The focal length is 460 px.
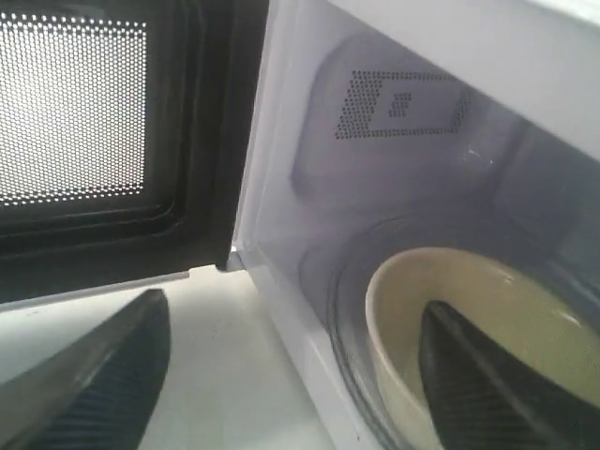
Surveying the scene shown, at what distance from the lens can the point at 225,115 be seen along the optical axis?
0.270 metres

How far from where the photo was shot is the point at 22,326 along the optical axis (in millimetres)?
296

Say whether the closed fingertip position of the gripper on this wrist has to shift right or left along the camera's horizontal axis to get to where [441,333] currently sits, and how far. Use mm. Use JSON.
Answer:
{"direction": "right", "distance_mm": 33}

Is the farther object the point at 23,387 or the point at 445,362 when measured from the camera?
the point at 445,362

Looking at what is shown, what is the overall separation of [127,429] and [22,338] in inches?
9.43

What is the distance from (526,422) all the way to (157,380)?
79mm

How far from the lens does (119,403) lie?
0.090 meters

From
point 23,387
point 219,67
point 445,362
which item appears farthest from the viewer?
point 219,67

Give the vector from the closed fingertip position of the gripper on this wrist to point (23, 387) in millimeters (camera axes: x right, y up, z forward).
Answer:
(-42, 4, -48)

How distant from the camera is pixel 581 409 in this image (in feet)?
0.246

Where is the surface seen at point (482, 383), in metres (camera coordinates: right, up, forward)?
(0.034, -0.033, 0.086)

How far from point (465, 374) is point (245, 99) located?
0.209 m

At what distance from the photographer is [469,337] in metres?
0.099

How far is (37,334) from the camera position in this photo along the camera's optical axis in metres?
0.294

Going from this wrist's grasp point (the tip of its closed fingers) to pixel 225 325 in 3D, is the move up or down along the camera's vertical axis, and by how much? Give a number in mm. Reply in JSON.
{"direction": "down", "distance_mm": 54}

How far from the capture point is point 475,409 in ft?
0.292

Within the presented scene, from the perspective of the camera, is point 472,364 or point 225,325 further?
point 225,325

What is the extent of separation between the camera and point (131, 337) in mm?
93

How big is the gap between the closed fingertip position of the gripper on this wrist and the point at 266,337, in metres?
0.220

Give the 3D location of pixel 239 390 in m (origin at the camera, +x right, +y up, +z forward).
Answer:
(-0.037, -0.116, 0.293)

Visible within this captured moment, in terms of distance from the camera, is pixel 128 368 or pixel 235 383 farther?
pixel 235 383

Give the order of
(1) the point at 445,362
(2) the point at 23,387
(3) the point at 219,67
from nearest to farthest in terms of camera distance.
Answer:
(2) the point at 23,387, (1) the point at 445,362, (3) the point at 219,67

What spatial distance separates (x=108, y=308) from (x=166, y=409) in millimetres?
89

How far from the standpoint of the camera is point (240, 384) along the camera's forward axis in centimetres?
29.6

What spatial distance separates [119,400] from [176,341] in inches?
9.15

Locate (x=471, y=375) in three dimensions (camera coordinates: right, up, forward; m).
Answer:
(0.034, -0.033, 0.091)
